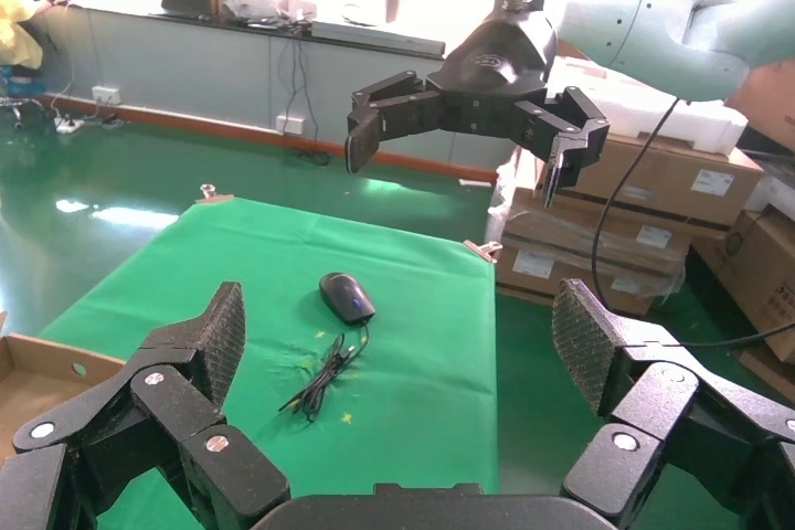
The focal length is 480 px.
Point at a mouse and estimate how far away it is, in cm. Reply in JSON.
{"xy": [347, 297], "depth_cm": 70.1}
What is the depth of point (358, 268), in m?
0.806
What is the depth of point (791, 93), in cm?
187.5
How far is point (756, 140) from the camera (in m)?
2.108
